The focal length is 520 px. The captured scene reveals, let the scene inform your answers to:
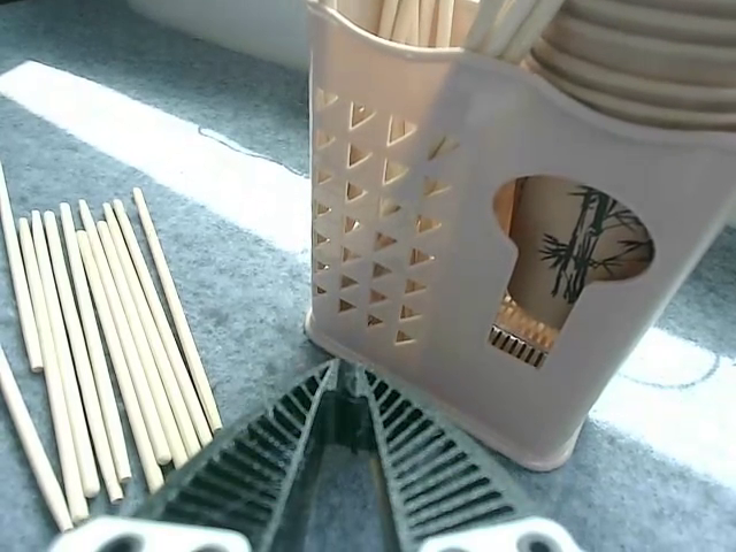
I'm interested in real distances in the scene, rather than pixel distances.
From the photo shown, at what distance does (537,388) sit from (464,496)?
124 mm

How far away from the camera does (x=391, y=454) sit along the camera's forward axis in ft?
0.311

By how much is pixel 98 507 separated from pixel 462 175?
0.578 ft

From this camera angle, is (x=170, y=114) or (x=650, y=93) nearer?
(x=650, y=93)

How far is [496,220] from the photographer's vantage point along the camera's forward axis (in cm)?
16.6

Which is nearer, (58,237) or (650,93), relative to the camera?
(650,93)

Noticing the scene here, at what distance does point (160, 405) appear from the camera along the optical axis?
8.69 inches

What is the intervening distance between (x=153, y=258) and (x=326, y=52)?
0.181 meters

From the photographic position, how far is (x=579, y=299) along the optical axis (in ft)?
0.541

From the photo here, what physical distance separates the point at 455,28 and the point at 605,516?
207mm

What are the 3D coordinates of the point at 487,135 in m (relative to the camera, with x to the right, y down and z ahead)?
(0.031, -0.041, 0.151)

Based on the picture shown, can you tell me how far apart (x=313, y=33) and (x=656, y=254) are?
0.123 meters

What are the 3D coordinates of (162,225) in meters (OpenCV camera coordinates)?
(-0.133, -0.031, 0.318)

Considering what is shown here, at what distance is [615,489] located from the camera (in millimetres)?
221

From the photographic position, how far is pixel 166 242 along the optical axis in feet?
1.006

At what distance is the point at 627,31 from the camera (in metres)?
0.118

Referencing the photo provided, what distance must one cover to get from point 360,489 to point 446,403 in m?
0.054

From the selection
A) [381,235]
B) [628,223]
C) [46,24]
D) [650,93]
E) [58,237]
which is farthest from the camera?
[46,24]

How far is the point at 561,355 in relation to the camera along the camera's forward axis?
182 millimetres

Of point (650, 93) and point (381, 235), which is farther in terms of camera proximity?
point (381, 235)

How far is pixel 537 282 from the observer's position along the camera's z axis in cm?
18.0

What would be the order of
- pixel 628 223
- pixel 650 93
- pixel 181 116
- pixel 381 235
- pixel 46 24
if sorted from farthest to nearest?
pixel 46 24 > pixel 181 116 > pixel 381 235 > pixel 628 223 > pixel 650 93

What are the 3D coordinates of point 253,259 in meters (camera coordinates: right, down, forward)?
(-0.075, -0.010, 0.305)
